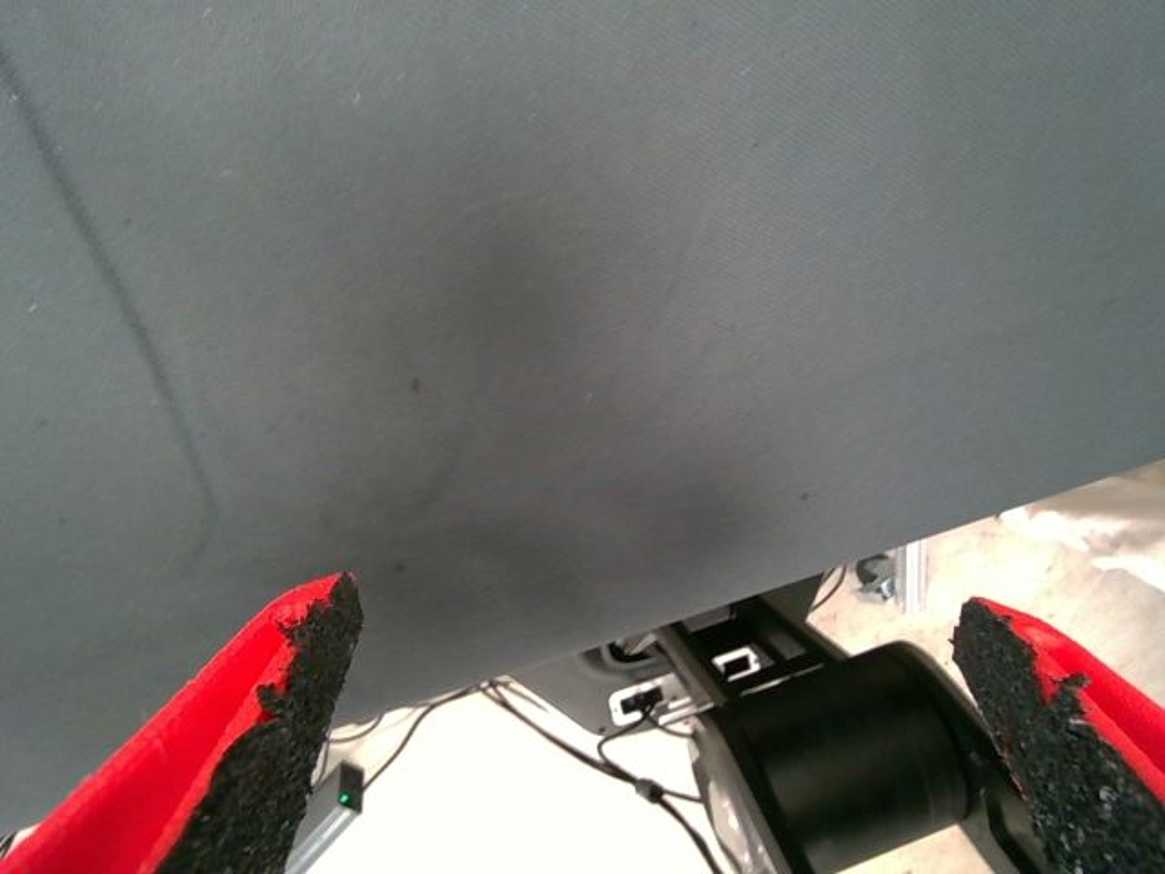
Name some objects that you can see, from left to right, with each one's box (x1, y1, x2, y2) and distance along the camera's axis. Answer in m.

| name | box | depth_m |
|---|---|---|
| black cable | [482, 683, 723, 874] | 0.649 |
| black cylindrical machine | [697, 645, 970, 870] | 0.439 |

